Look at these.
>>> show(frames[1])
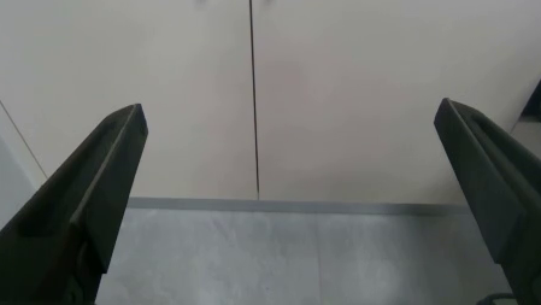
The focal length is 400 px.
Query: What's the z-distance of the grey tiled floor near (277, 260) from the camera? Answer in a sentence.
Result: It's 33.4 in away.
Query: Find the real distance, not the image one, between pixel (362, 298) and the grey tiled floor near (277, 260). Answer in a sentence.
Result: It's about 7.3 in.
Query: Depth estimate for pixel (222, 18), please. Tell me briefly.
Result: Somewhere near 19.8 in.
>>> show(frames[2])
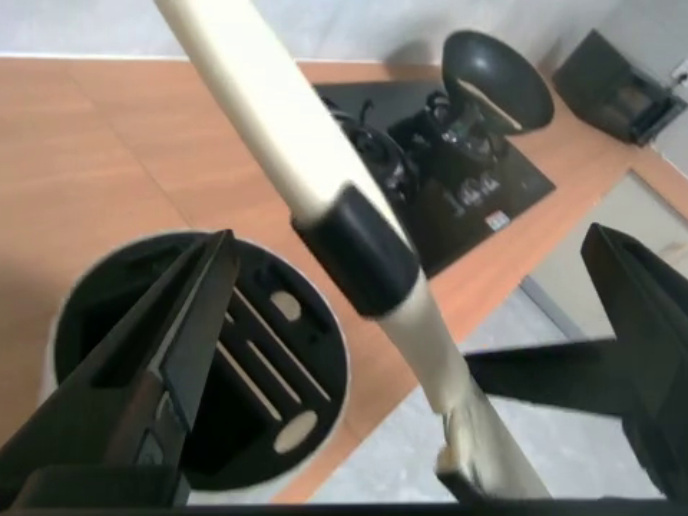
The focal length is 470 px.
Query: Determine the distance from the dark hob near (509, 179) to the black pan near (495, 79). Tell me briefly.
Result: 10.0 in or so.
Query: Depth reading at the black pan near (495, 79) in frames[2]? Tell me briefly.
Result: Roughly 40.6 in from the viewpoint.
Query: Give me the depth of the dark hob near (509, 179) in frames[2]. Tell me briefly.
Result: 37.3 in or so.
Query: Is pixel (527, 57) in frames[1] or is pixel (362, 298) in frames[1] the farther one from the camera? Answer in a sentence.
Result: Pixel (362, 298) in frames[1] is the farther one.
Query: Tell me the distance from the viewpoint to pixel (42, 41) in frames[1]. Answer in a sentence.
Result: Its depth is about 20.7 in.
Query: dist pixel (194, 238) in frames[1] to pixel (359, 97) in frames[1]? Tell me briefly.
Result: 19.5 in or so.
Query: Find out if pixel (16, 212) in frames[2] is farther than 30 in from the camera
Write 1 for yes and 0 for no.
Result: 0
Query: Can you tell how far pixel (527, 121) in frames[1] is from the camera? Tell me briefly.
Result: 24.7 in, roughly.
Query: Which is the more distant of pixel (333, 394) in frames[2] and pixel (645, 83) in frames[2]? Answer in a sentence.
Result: That's pixel (645, 83) in frames[2].
